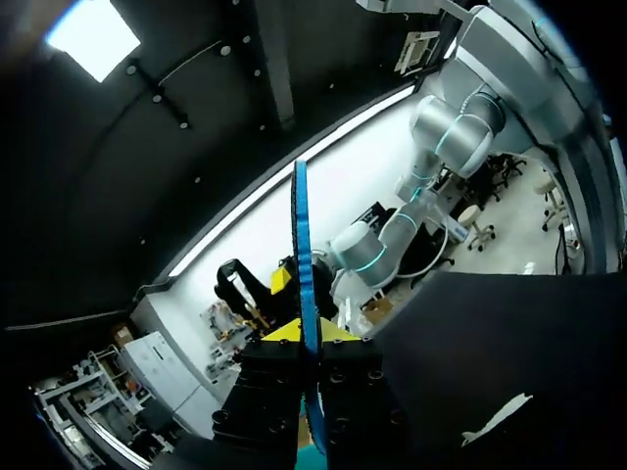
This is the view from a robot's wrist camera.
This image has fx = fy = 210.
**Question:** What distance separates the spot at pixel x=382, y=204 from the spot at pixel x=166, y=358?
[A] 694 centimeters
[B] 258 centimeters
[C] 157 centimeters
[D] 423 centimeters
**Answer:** D

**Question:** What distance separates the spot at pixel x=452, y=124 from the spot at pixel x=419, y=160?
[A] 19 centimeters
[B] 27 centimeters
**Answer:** A

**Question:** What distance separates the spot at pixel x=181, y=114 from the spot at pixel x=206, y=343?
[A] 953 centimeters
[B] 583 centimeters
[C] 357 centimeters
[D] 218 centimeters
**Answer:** C

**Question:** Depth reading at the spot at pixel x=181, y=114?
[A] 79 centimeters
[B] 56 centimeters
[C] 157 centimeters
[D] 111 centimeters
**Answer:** C

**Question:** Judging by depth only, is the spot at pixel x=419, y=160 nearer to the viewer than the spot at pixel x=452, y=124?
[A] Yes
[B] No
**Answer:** B

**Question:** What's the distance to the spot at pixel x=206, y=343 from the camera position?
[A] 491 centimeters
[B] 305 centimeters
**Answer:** B

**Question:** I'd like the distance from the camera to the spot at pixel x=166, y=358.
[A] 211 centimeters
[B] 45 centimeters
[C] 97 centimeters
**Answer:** A

